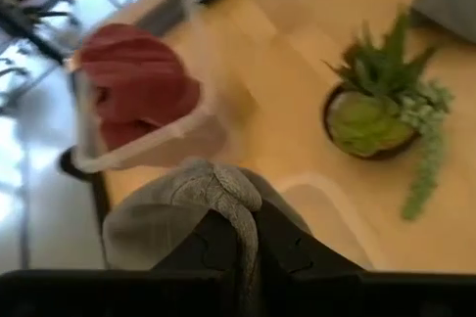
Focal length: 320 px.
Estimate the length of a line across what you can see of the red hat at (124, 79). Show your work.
True span ~ 11.8 cm
Opposite edges: (95, 94), (177, 55)
Span in pixels = sqrt((177 - 95)**2 + (94 - 55)**2) = 91 px
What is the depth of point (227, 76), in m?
0.517
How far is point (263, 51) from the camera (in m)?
0.504
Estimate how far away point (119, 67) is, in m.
0.349
